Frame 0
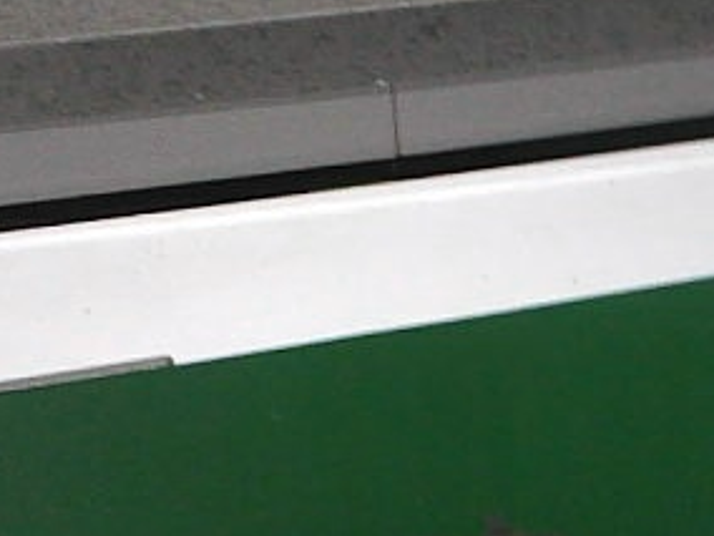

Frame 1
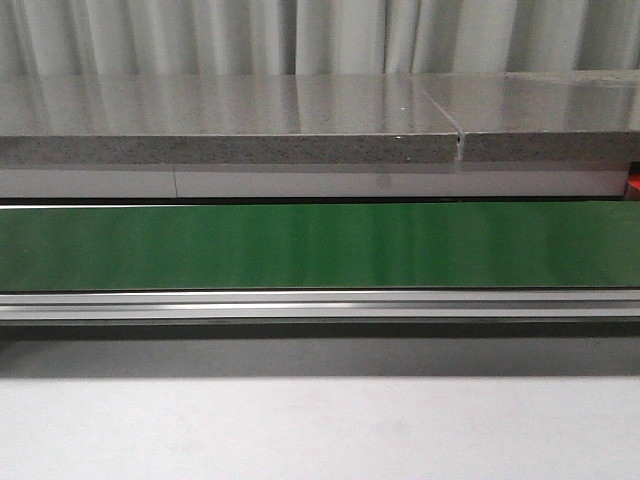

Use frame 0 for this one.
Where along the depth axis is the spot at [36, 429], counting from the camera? 417 mm
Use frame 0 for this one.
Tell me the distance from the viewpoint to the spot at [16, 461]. 407 mm
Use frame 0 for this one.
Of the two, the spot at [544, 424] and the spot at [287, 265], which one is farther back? The spot at [287, 265]
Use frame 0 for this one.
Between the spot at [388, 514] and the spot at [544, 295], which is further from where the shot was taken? The spot at [544, 295]
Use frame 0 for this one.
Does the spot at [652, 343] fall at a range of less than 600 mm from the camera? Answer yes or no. Yes
